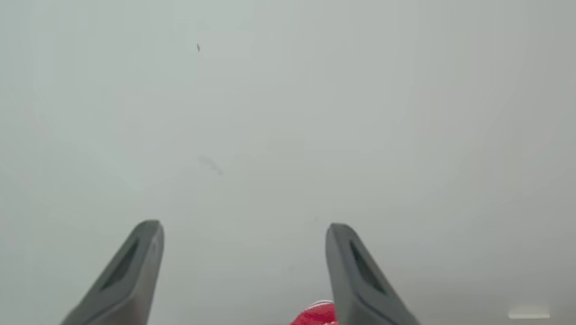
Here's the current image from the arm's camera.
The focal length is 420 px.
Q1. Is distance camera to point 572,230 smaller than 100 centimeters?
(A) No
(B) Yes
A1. B

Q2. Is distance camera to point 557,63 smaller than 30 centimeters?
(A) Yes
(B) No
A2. B

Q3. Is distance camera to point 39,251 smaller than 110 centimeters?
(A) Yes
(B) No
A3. A

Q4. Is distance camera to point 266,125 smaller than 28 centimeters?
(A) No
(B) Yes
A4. A

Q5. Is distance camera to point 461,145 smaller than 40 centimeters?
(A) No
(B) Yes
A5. A

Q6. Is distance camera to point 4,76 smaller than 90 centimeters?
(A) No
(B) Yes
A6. B

